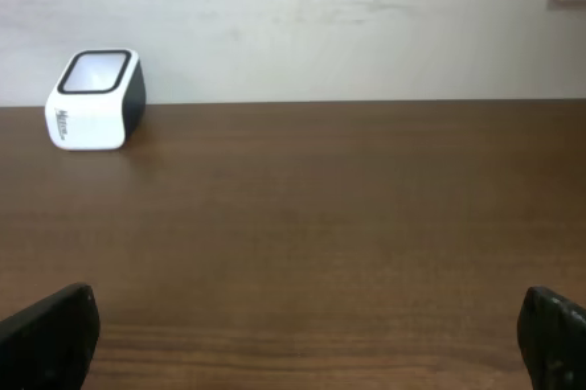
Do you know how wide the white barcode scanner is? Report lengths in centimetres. roughly 11.5 cm
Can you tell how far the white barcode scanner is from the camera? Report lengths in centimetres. roughly 49.2 cm
